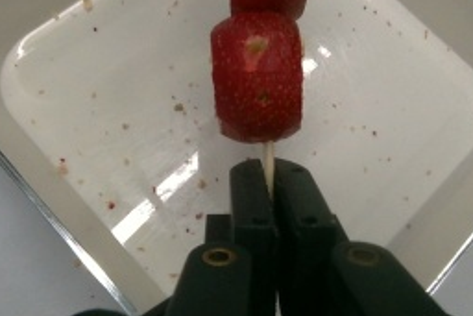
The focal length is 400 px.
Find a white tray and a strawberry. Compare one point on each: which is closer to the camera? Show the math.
White tray: at (78, 45), depth ≈ 13.3 cm
Strawberry: at (254, 39), depth ≈ 8.0 cm
Comparison: 8.0 < 13.3
Answer: strawberry
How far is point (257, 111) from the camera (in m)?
0.083
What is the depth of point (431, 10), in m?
0.146
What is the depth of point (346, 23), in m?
0.147
